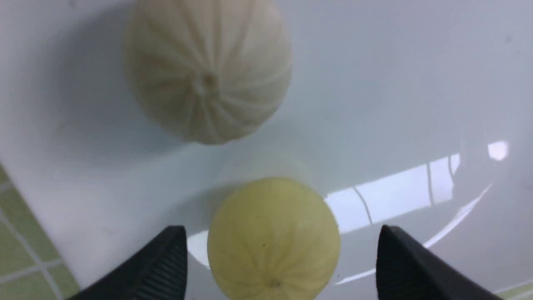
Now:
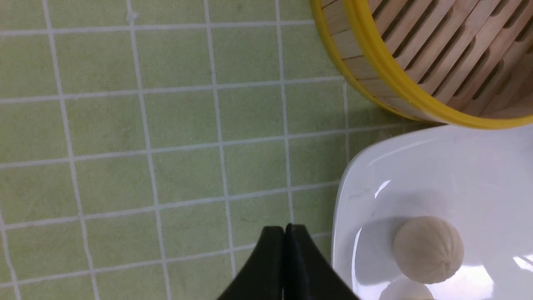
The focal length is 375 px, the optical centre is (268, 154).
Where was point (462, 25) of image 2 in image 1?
out of view
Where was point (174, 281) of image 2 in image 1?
out of view
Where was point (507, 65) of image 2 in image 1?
out of view
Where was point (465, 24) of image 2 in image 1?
out of view
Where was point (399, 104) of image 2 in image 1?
out of view
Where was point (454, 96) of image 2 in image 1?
out of view
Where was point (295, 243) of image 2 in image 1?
on the gripper
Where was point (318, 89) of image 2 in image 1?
out of view
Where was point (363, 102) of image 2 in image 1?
out of view
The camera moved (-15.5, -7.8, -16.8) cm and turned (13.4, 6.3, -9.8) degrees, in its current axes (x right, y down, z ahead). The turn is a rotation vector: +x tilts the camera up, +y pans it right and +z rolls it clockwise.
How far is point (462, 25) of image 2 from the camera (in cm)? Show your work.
Match in image 1: out of view, so can't triangulate
Depth: about 26.7 cm
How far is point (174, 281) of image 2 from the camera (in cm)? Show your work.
Match in image 1: out of view, so can't triangulate
Depth: about 27.3 cm
